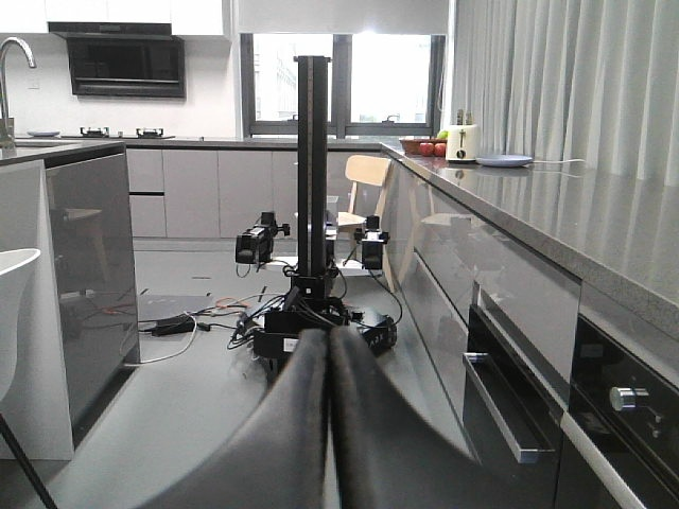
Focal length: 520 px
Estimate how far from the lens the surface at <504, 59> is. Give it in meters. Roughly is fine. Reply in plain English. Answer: The camera is 3.1 metres from the surface at <504, 59>.
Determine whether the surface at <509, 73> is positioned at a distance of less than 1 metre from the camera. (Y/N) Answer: N
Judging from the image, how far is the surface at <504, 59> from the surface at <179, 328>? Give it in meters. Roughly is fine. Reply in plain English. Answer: roughly 2.3 metres
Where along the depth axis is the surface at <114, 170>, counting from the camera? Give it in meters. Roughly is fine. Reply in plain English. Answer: That's 1.8 metres.
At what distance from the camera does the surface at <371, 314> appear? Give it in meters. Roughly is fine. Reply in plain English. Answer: I'd estimate 2.4 metres.
